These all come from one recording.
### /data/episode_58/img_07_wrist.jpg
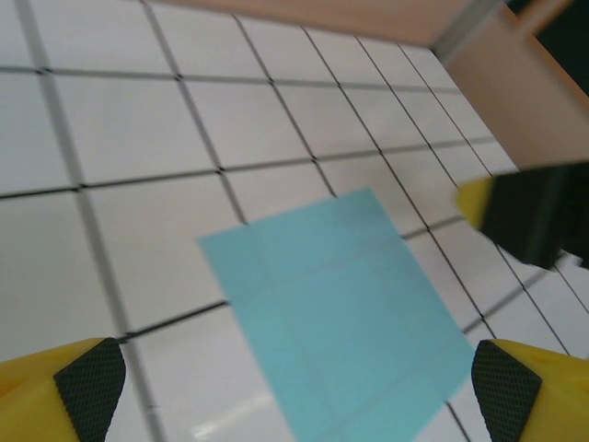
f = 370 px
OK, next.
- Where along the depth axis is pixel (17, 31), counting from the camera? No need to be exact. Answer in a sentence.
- I'd estimate 26 centimeters.
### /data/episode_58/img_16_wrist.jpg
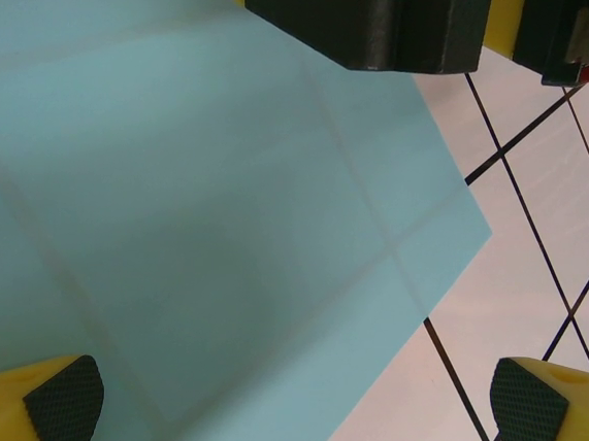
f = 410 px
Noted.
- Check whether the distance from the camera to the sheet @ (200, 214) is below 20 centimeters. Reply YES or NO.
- YES
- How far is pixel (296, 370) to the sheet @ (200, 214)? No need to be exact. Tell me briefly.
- approx 6 centimeters
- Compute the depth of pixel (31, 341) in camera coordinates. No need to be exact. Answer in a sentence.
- It's roughly 9 centimeters from the lens.
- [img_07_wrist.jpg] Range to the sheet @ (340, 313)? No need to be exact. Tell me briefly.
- 28 centimeters or so.
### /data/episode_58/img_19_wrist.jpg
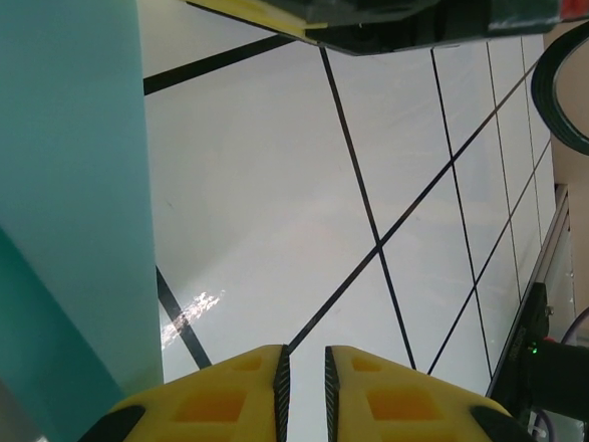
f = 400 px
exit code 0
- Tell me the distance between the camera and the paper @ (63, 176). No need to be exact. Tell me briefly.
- Looks like 9 centimeters.
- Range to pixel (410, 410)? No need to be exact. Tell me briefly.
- Roughly 7 centimeters from the viewpoint.
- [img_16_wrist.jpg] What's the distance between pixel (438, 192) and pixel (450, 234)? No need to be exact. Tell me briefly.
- ~2 centimeters
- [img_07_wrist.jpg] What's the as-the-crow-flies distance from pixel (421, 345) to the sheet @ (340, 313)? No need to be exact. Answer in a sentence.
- They're about 8 centimeters apart.
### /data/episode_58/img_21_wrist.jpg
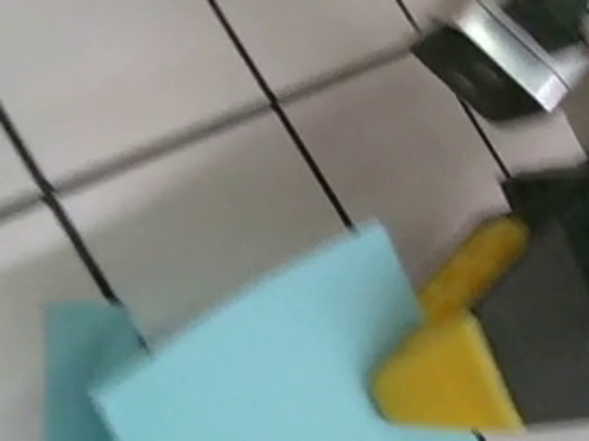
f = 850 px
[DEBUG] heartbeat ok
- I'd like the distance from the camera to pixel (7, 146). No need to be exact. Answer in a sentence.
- The depth is 26 centimeters.
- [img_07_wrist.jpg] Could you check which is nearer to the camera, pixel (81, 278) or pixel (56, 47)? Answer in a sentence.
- Pixel (81, 278) is closer to the camera.
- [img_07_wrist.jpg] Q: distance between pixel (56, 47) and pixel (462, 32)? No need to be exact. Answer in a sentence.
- I get 66 centimeters.
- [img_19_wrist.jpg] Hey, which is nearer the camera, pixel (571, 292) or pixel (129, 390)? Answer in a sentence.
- Pixel (129, 390) is closer to the camera.
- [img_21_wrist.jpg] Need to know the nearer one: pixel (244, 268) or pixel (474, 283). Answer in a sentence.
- That's pixel (474, 283).
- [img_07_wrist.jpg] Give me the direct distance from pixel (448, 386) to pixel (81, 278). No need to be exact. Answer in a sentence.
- My estimate is 28 centimeters.
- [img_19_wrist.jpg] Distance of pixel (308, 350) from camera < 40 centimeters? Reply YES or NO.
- YES
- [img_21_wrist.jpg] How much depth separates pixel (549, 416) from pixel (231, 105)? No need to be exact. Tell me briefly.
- 10 centimeters farther.
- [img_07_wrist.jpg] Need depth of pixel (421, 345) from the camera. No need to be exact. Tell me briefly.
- Close to 30 centimeters.
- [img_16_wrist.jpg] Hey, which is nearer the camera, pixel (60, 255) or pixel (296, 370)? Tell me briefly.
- Pixel (60, 255).
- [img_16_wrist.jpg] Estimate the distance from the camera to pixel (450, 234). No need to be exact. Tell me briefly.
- 18 centimeters, roughly.
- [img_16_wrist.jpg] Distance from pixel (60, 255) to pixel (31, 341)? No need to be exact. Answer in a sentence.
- It's about 2 centimeters.
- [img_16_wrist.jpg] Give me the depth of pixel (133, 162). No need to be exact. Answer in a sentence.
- I'd estimate 11 centimeters.
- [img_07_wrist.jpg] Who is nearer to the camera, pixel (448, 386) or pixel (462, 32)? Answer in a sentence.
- Pixel (448, 386) is the nearer one.
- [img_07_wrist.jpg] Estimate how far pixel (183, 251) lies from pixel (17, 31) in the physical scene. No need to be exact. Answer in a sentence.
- The distance is about 20 centimeters.
